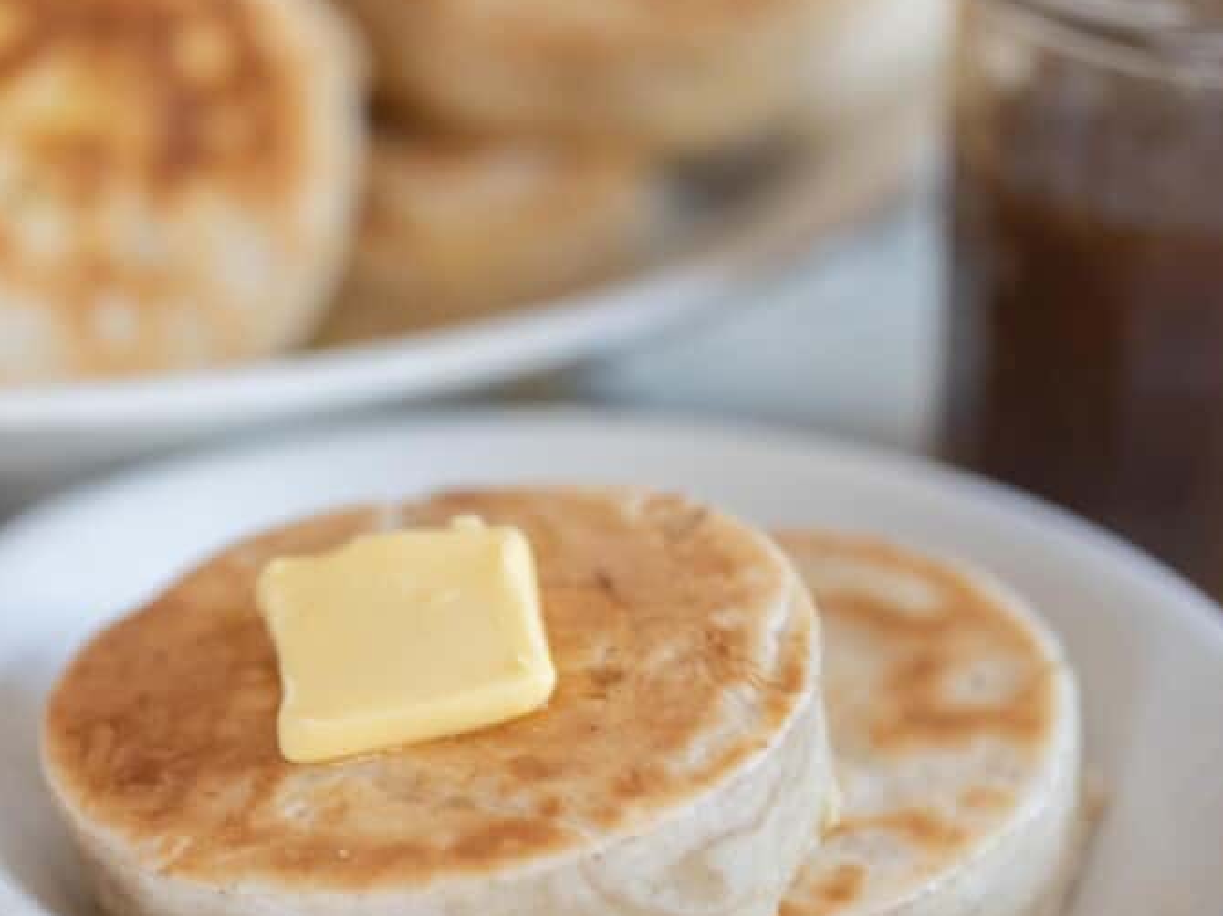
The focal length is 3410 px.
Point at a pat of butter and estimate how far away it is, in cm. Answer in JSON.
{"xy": [406, 639], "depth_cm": 38.5}
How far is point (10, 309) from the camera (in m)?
0.490
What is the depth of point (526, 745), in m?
0.372
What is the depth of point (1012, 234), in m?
0.480
